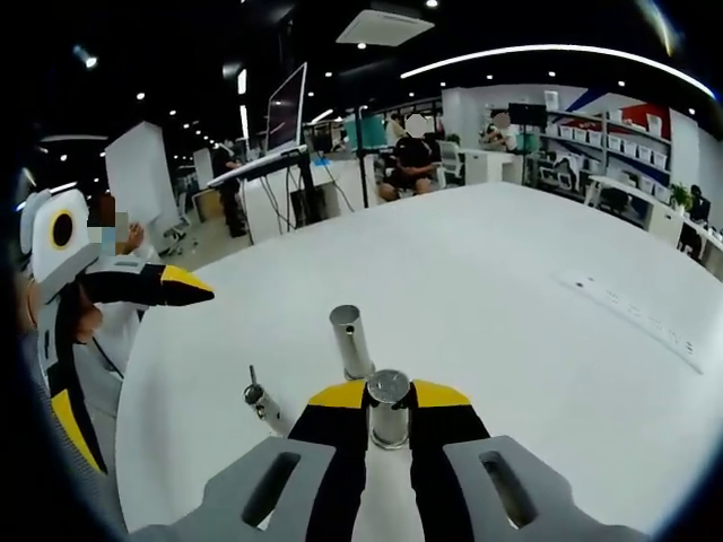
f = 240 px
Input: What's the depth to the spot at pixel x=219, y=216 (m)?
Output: 3.85
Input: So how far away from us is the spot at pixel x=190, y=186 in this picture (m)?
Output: 3.45
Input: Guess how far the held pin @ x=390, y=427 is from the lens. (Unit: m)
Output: 0.11
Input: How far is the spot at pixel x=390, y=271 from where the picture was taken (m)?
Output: 0.32
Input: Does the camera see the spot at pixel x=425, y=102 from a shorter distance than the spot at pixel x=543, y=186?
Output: No
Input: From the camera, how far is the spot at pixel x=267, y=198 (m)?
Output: 1.71
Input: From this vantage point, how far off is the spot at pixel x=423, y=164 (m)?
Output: 2.24
